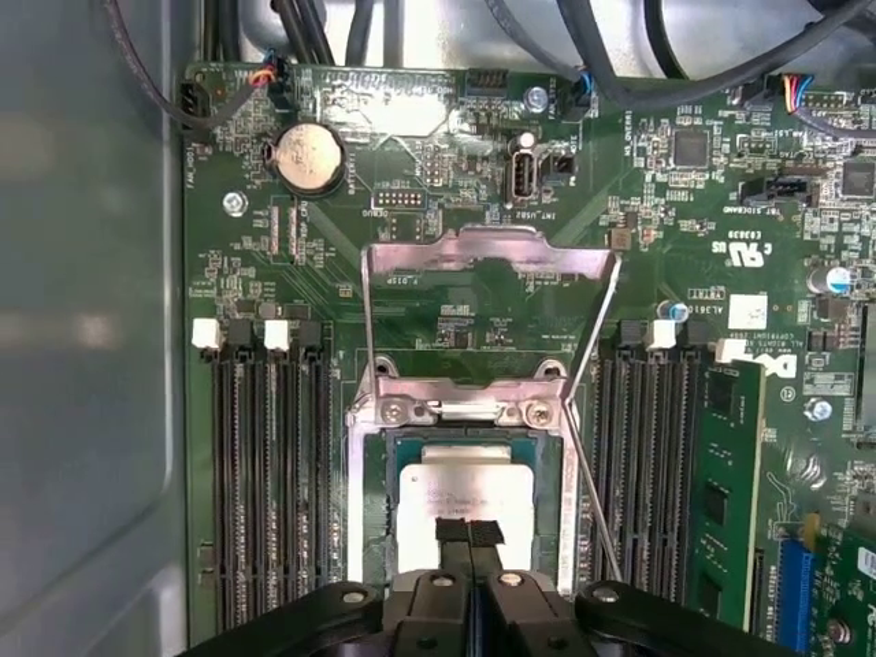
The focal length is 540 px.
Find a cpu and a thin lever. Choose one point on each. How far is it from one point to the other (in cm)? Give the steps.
Cpu: pixel (459, 485), depth: about 16.7 cm
Thin lever: pixel (587, 474), depth: about 18.2 cm
Gap in the image plane: about 4.4 cm
Depth gap = 18.2 - 16.7 = 1.5 cm
Distance = sqrt(gap in the image plane^2 + depth gap^2) = sqrt(4.4^2 + 1.5^2) = 4.6 cm
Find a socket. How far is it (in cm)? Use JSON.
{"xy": [363, 467], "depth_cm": 17.8}
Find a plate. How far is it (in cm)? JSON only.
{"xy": [472, 252], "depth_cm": 17.3}
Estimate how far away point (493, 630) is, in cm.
10.5
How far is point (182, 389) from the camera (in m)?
0.17
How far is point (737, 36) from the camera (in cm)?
19.0
